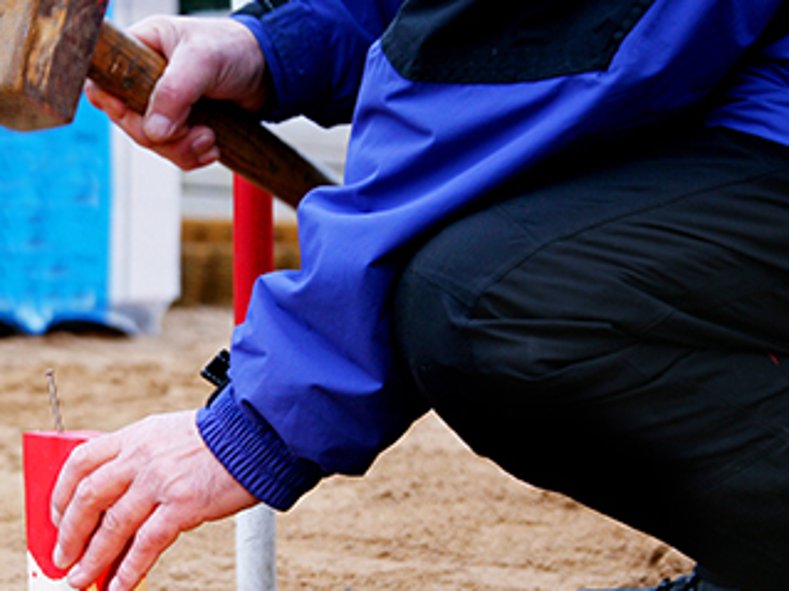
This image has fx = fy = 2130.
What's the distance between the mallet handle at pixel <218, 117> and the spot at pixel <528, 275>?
About 0.36 m
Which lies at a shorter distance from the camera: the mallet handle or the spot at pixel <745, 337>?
The spot at pixel <745, 337>
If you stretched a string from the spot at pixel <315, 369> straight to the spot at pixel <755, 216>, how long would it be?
About 0.28 m
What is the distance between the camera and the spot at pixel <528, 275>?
About 1.31 m
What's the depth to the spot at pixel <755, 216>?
About 1.29 m
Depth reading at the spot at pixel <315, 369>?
About 1.33 m
